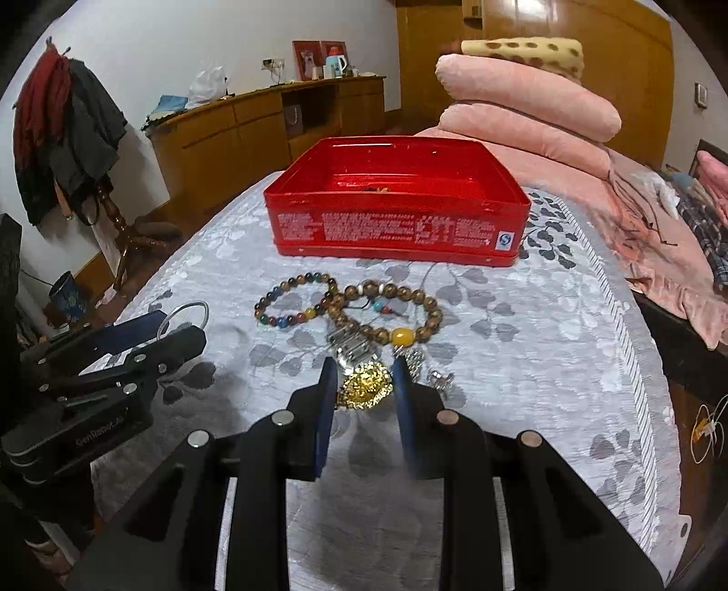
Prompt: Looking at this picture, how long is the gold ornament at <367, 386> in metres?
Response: 0.026

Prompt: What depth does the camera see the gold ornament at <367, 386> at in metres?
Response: 0.114

